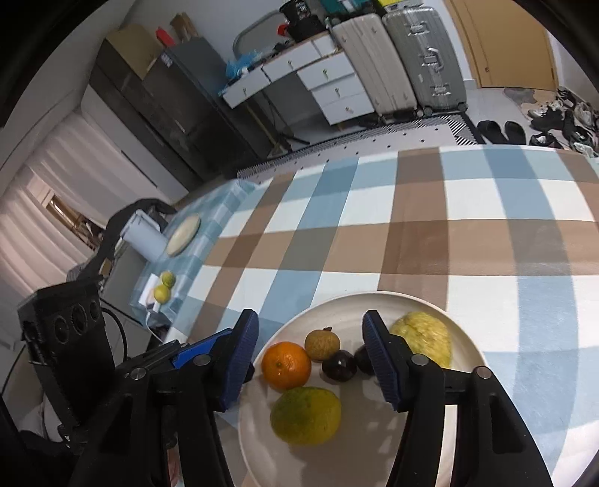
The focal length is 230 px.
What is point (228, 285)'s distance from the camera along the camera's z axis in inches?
13.16

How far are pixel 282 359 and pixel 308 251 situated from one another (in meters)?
0.147

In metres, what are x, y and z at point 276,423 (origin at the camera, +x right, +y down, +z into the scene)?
(-0.024, 0.117, 0.132)

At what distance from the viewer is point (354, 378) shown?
16.7 cm

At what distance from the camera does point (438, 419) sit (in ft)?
0.153

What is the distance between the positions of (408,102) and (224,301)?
5.324 feet

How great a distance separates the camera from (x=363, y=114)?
1443 millimetres

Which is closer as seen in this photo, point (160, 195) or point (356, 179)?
point (356, 179)

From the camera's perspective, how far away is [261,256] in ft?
1.089

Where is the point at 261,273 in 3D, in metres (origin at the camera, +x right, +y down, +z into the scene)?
(-0.066, 0.020, 0.309)

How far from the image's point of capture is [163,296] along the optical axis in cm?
60.0

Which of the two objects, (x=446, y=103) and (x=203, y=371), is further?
(x=446, y=103)

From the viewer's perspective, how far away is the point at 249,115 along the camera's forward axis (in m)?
1.734

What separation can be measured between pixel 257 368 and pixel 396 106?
1690 millimetres

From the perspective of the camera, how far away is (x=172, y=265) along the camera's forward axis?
0.762 m

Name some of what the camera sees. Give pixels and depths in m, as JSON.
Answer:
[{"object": "checked table", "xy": [468, 232], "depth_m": 0.188}, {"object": "small brown fruit", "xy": [322, 344], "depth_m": 0.176}, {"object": "wrinkled yellow fruit", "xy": [423, 337], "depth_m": 0.120}]

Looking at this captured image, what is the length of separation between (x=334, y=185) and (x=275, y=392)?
0.965 ft

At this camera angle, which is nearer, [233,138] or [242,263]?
[242,263]
